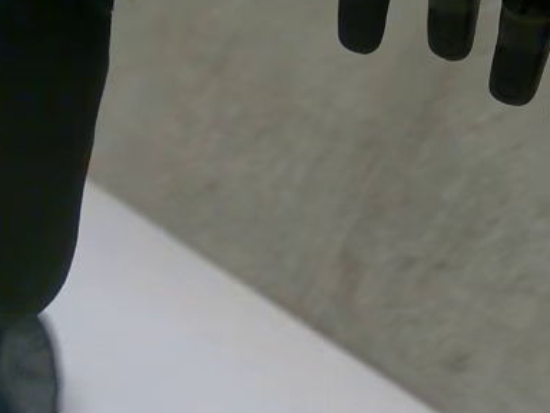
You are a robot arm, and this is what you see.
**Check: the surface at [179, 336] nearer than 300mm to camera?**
nope

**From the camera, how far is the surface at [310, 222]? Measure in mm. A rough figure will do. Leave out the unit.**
761

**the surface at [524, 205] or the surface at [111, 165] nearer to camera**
surface at [524, 205]

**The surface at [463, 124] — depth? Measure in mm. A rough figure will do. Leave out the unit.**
661

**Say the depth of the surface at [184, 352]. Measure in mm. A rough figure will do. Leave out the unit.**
582

